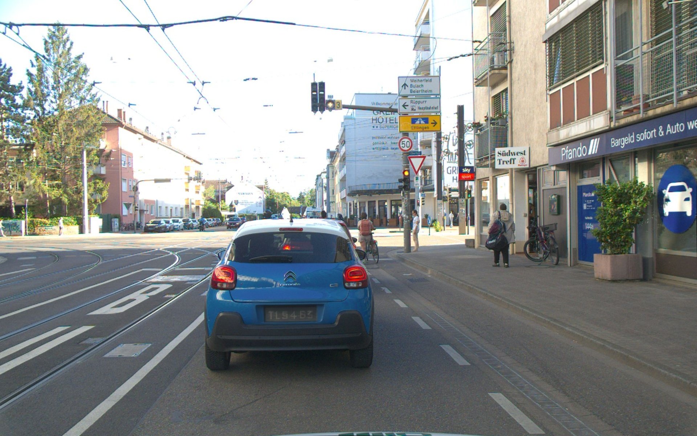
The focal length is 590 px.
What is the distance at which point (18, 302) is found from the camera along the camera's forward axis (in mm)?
10913

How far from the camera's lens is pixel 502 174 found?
20204mm

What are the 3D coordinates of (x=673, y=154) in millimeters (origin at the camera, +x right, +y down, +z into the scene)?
(7315, -1300, 13418)

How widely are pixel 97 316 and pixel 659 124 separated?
9947 millimetres

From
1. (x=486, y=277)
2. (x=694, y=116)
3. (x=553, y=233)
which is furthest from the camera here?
(x=553, y=233)

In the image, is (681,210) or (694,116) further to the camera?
(681,210)

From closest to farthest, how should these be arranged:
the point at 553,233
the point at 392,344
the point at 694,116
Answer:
1. the point at 392,344
2. the point at 694,116
3. the point at 553,233

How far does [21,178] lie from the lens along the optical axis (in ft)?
180

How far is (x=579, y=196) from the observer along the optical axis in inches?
579

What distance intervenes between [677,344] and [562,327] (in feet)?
4.97

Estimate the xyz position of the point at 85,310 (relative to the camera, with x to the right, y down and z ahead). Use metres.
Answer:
(-4.49, 1.52, 9.78)

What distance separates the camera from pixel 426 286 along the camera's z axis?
42.2 ft

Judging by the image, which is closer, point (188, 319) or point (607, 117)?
point (188, 319)

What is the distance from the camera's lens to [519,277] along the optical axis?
12762 mm

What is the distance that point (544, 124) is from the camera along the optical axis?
16473 mm

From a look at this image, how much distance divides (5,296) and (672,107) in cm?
1293

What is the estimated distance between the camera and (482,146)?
20388 millimetres

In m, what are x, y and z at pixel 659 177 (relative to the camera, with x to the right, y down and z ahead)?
(5.93, -0.69, 11.39)

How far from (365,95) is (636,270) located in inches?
2546

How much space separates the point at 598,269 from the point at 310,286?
27.4 ft

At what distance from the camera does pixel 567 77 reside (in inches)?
537

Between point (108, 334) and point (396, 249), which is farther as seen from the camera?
point (396, 249)

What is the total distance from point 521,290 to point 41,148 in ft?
179
